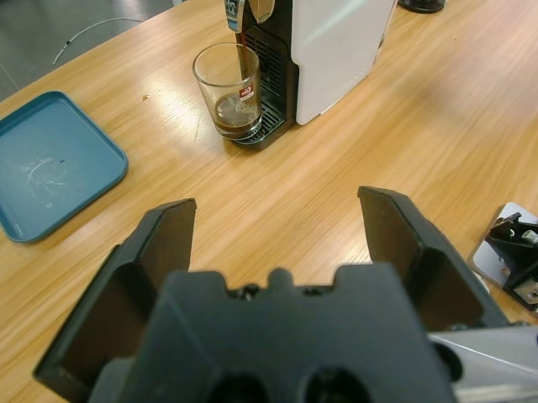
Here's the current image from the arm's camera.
[request] the tumbler located at (231,87), width
I need it in cm. Round it.
[reply] 7 centimeters
[request] If I'm looking through this camera, how far away is the dark brown coffee located at (234,122) (cm)? Round it.
[reply] 30 centimeters
[request] Along the viewing direction, how far away is the tumbler located at (231,87) (cm)? Round it.
[reply] 26 centimeters
[request] What's the depth to the teal tray located at (50,164) (cm)? Round it.
[reply] 34 centimeters
